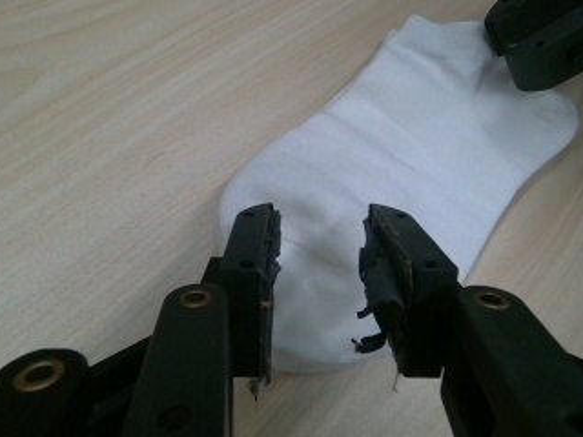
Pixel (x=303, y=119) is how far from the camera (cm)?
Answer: 16.5 cm.
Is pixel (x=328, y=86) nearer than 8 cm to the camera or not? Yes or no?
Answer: No.
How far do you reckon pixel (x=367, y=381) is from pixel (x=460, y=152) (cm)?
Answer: 10.4 cm.
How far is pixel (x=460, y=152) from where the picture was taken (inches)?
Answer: 6.7 in.
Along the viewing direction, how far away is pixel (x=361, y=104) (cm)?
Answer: 16.7 cm.
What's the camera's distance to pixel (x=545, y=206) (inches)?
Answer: 6.7 in.
